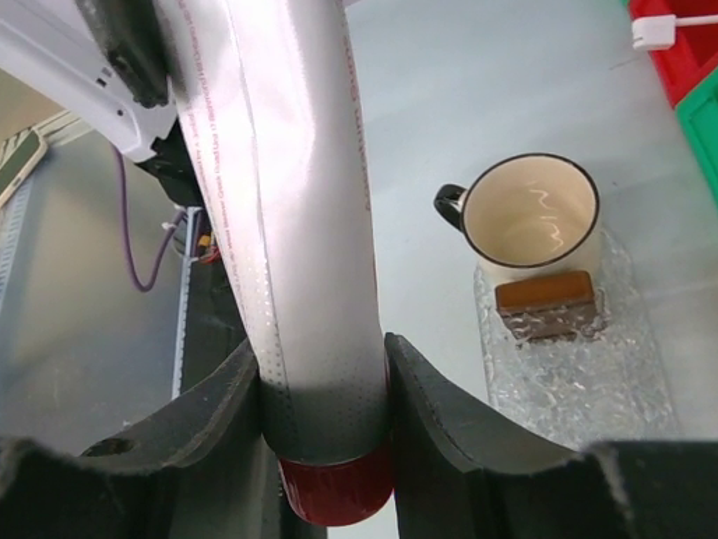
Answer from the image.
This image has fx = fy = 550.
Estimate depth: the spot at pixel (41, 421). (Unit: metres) about 0.623 m
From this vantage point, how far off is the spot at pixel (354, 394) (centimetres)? about 11.6 cm
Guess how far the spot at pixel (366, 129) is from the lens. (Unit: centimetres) about 59.8 cm
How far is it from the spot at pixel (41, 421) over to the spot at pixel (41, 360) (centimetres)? about 8.3 cm
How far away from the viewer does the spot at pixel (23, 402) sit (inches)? about 25.7 in
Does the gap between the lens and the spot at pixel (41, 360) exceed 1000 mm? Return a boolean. false
